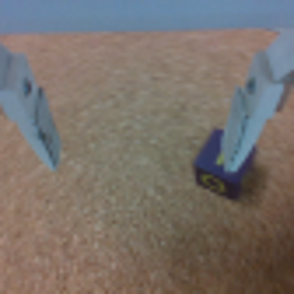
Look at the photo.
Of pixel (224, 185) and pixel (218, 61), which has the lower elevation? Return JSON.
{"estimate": "pixel (218, 61)"}
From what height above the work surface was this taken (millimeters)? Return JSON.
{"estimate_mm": 277}
